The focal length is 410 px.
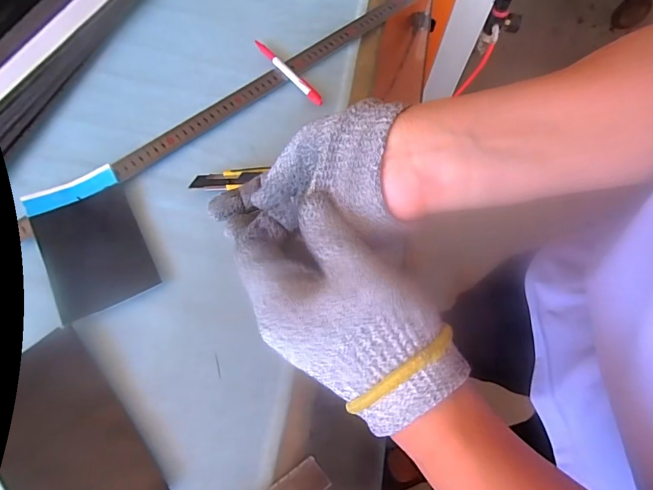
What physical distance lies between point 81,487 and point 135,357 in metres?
0.110

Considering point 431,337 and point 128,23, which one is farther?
point 128,23

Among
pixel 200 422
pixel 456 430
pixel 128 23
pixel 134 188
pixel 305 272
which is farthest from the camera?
pixel 128 23

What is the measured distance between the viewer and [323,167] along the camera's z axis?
21.4 cm

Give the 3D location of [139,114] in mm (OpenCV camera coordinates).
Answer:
(-236, -166, 524)

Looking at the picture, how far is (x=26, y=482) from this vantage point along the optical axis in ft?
1.150

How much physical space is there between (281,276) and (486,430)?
11.3 cm

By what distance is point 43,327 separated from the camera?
40.4 cm

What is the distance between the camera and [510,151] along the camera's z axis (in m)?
0.210

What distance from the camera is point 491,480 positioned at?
0.165 metres

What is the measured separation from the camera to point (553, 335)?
0.336 meters

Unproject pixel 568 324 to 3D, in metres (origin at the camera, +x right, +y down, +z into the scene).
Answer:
(0.192, 0.063, 0.328)

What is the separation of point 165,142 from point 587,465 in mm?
514

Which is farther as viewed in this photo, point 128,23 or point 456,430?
point 128,23

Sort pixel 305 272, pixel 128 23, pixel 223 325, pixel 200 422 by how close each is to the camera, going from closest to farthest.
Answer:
pixel 305 272
pixel 200 422
pixel 223 325
pixel 128 23

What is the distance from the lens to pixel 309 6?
61.0 cm

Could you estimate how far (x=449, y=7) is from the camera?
0.899 meters

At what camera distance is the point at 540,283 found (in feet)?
1.198

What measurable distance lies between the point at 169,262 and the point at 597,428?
15.80 inches

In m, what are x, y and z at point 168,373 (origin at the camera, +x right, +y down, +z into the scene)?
(-0.150, 0.121, 0.393)

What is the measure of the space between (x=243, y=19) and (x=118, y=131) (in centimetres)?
25.0

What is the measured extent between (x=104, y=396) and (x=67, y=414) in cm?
3.2

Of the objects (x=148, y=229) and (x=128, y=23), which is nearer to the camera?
(x=148, y=229)
